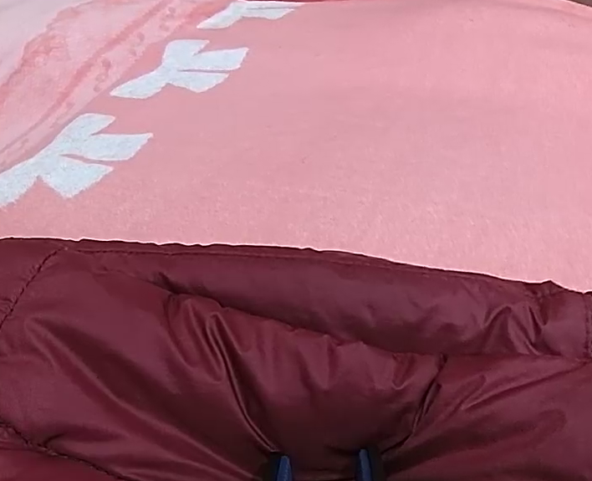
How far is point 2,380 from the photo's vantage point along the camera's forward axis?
113 millimetres

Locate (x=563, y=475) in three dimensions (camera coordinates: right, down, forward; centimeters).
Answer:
(5.4, 4.6, 8.6)

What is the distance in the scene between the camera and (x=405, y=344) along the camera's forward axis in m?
0.122

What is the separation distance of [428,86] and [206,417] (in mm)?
296

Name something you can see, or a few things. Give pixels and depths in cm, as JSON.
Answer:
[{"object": "maroon quilted jacket", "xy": [408, 393], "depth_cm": 11.0}, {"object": "pink blanket", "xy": [408, 125], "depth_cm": 30.3}]

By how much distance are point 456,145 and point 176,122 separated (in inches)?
7.20

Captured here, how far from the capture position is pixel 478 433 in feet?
0.325

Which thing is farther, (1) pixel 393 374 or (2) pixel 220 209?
(2) pixel 220 209

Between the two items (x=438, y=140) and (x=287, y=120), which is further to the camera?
(x=287, y=120)

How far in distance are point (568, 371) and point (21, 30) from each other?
1.798 ft

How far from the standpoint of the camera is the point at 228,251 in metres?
0.143

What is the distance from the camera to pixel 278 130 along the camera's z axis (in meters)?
0.313

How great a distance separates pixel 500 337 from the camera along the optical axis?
0.389ft

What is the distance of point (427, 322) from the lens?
0.122 m

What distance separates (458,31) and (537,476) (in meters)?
0.397

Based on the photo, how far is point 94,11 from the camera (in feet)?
1.548

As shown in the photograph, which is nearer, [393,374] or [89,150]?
[393,374]

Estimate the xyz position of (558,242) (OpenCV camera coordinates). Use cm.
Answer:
(11.7, -0.3, 21.1)
